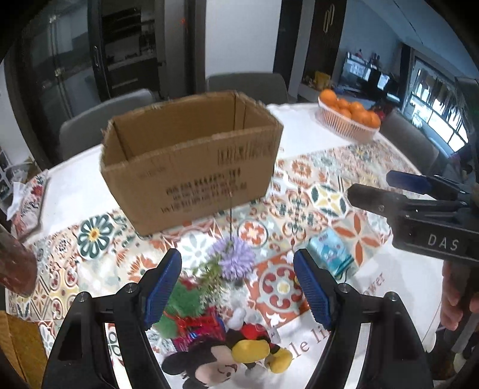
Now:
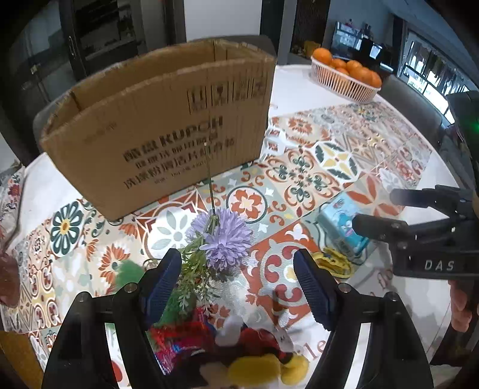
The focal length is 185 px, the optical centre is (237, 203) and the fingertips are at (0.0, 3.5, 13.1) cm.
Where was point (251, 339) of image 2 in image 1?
[250, 330]
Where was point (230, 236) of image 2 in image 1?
[240, 256]
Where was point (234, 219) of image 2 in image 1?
[243, 244]
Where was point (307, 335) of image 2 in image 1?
[292, 336]
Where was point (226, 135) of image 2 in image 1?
[241, 181]
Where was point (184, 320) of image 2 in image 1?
[201, 315]
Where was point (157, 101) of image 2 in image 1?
[197, 156]
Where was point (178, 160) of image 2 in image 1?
[204, 196]
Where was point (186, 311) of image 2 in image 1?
[204, 308]
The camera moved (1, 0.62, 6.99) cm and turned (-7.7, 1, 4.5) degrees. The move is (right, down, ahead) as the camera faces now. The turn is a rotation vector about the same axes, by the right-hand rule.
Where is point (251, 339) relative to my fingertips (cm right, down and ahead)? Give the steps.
Match in image 1: (250, 330)
Lens distortion: noticeable, but triangulation still works here
With the camera's turn undone = (250, 330) rotated by (7.7, -1, -4.5) degrees = (254, 295)
Parallax in y = 295 - 339 = -44 px
Pixels from centre = 295 - 203 = 92 px
Depth = (focal length · move down - pixels from centre · move ahead) / parallax = (185 · 0.62 - 92 · 6.99) / (-44) = (114.7 - 643.08) / (-44) = -528.38 / (-44) = 12.0 cm
Right of the camera ≈ 1.2 cm
Down from the camera ≈ 11.1 cm
From the fingertips = (right, down, depth) - fingertips = (1.2, 11.1, 12.0) - (0.0, 3.5, 13.1) = (1.2, 7.6, -1.1) cm
Between the fingers? no
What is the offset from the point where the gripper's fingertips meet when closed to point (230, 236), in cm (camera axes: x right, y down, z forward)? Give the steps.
Match in image 1: (240, 256)
Lens distortion: small
With the camera's turn undone = (240, 256) rotated by (7.7, -1, -4.5) degrees = (240, 230)
Parallax in x = 240 - 230 = 10 px
Pixels from centre = 240 - 237 = 3 px
Depth = (focal length · move right - pixels from centre · move ahead) / parallax = (185 · 1 - 3 · 6.99) / 10 = (185 - 20.97) / 10 = 164.03 / 10 = 16.4 cm
Right of the camera = (x - centre x) · depth / focal length = (230 - 237) · 16.4 / 185 = -0.6 cm
Down from the camera = (y - centre y) · depth / focal length = (236 - 203) · 16.4 / 185 = 2.9 cm
From the fingertips = (right, down, depth) - fingertips = (-0.6, 2.9, 16.4) - (0.0, 3.5, 13.1) = (-0.6, -0.6, 3.3) cm
Between the fingers? no
